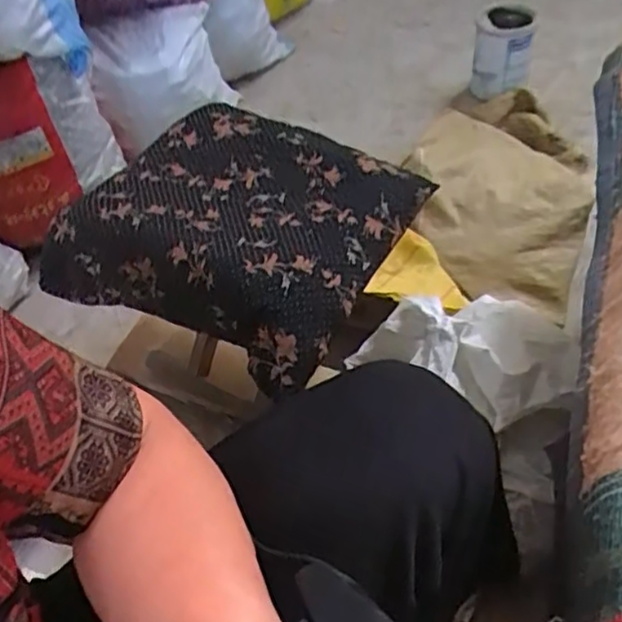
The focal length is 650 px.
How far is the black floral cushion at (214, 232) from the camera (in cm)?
78.1
